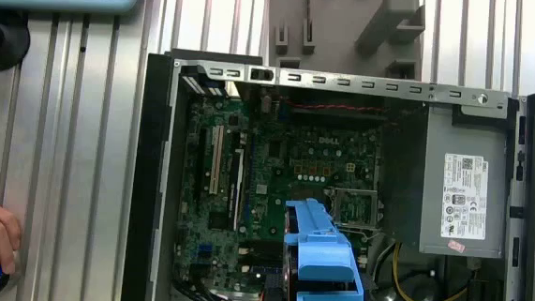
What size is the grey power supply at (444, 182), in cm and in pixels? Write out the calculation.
Physical size ~ 13.7 cm
Opposite edges: (440, 253), (449, 106)
Size in pixels = sqrt((449 - 440)**2 + (253 - 106)**2) = 147 px
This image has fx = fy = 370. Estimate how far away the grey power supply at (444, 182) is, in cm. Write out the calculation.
Distance = focal length * physical size / size in pixels = 370 * 13.7 / 147 = 34.5 cm
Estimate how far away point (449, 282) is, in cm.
47.2
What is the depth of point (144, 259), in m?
0.31
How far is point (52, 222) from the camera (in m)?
0.48
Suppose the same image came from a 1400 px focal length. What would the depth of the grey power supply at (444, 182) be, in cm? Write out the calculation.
Distance = focal length * physical size / size in pixels = 1400 * 13.7 / 147 = 130.5 cm
